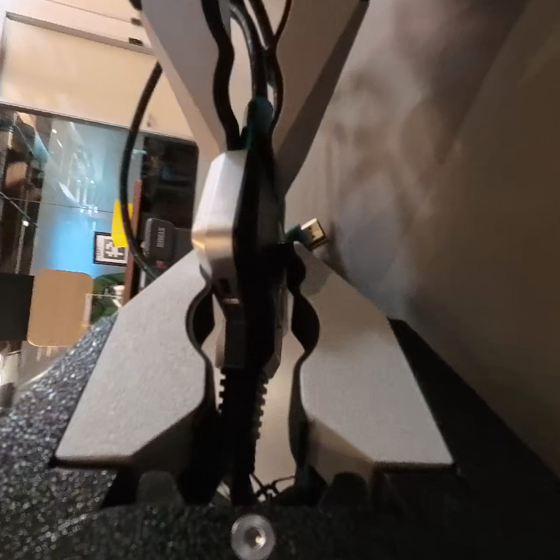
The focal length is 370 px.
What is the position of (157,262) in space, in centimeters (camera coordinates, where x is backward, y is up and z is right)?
(-59.9, 2.8, -20.7)

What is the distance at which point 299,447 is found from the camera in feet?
0.26

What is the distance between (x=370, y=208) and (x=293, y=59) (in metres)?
0.07

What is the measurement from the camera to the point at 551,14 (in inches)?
3.72

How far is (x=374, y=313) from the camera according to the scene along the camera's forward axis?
9.9 centimetres

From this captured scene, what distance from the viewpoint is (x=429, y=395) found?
0.254ft

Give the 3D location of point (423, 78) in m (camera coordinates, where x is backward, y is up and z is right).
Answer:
(-0.135, 0.071, 0.049)

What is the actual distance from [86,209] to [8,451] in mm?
4241

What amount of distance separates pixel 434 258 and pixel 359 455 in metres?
0.08

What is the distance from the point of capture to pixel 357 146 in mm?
172

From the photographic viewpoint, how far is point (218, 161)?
11.0cm

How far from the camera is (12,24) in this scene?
358.6 centimetres

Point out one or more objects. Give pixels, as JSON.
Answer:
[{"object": "loose black cable", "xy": [128, 174]}]

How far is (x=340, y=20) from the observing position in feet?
0.34

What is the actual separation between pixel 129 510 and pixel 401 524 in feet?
0.12
